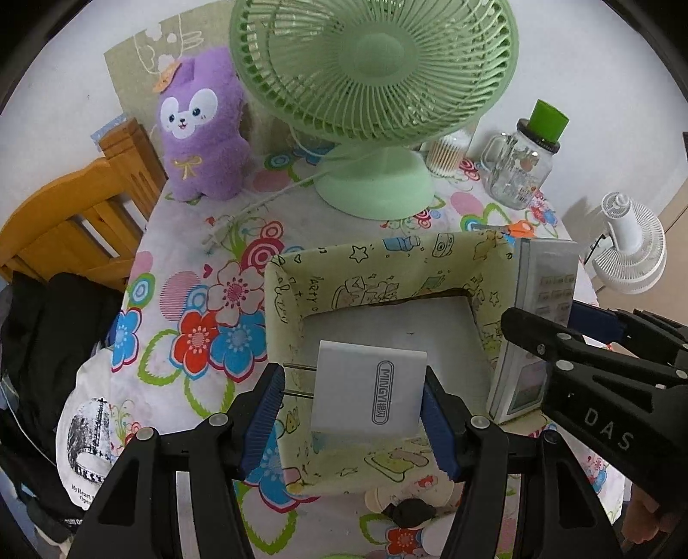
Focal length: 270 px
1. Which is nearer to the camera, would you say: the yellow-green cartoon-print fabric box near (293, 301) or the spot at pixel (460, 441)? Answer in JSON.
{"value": "spot at pixel (460, 441)"}
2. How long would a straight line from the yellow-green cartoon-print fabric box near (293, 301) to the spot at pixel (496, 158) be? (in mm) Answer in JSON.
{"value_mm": 377}
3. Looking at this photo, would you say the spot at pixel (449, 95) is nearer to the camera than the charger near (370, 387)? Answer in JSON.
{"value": false}
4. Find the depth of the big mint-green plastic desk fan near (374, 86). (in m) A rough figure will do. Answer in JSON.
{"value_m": 0.14}
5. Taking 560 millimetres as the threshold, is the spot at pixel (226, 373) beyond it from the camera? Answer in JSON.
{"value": false}
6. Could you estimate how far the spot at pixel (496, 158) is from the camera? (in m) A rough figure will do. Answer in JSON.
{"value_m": 0.32}
